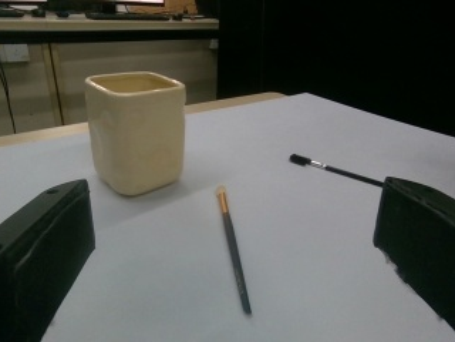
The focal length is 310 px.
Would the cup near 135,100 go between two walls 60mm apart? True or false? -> False
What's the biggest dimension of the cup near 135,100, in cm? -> Measured along its longest side, the cup near 135,100 is about 13.8cm.
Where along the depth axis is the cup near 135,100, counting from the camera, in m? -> The distance between the lens and the cup near 135,100 is 0.271m.
